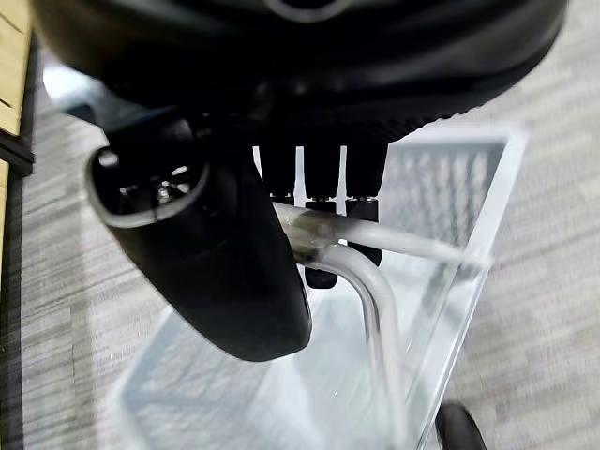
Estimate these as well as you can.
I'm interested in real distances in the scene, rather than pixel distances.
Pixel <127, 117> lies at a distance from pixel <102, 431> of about 93.0 cm.
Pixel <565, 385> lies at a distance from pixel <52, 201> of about 151.3 cm.
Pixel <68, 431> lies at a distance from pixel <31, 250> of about 55.4 cm.
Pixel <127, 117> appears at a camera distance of 5.3 cm.
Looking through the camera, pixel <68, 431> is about 71.4 cm away.
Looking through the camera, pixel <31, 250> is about 89.7 cm away.
